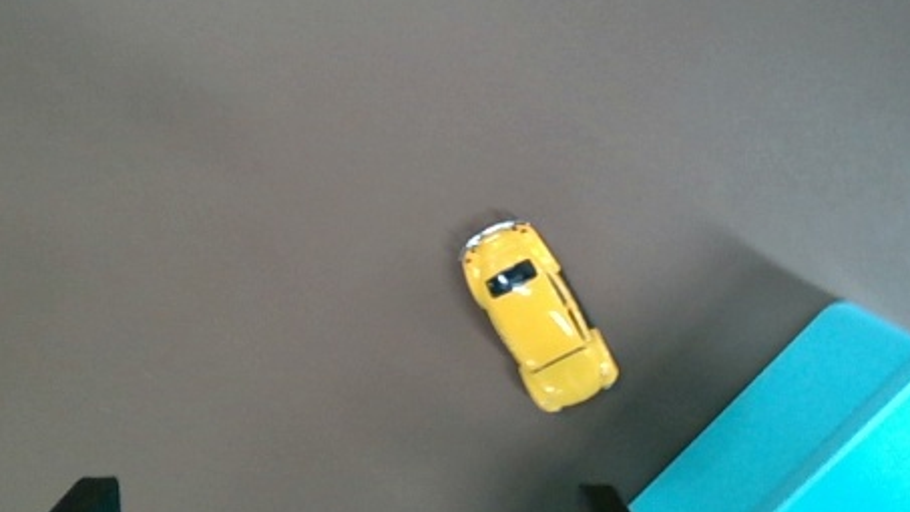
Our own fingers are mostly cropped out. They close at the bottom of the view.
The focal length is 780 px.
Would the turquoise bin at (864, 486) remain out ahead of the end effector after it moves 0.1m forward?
Yes
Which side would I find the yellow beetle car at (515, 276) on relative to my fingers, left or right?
Going by the photo, right.
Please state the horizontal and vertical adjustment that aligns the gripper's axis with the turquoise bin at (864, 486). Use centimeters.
You'd move 27.1cm to the right and 12.2cm down.
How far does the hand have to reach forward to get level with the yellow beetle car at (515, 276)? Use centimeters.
Around 22.8cm forward.
